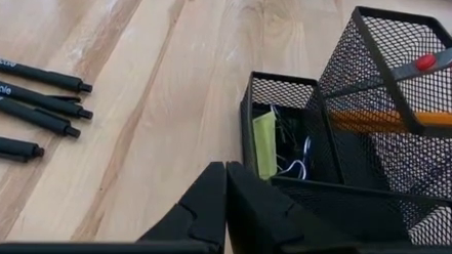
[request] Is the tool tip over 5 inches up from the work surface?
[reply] nope
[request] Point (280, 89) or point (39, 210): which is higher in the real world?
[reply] point (280, 89)
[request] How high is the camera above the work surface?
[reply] 7.5 inches
